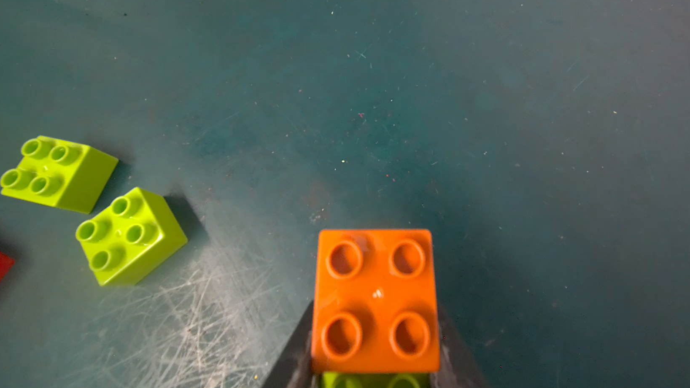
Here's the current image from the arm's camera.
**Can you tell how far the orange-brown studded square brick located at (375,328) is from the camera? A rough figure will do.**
about 7 cm

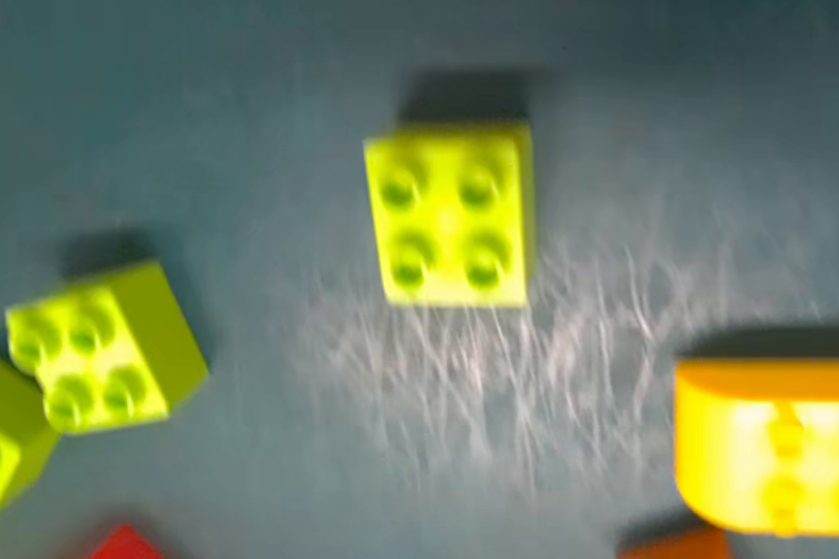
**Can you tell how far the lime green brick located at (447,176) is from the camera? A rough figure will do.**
about 14 cm

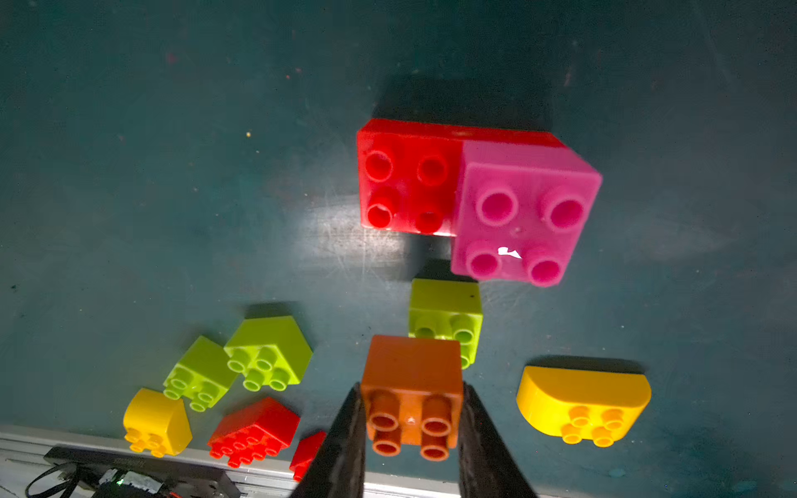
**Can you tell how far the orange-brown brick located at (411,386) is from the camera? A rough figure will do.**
about 8 cm

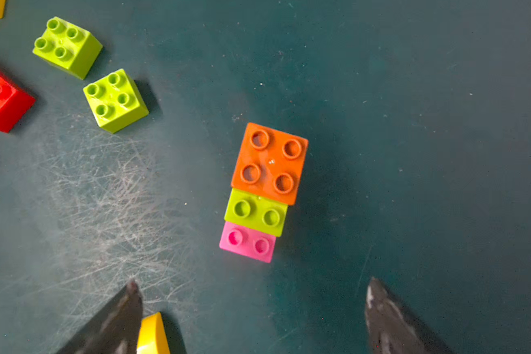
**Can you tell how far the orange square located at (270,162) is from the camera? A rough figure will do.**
about 14 cm

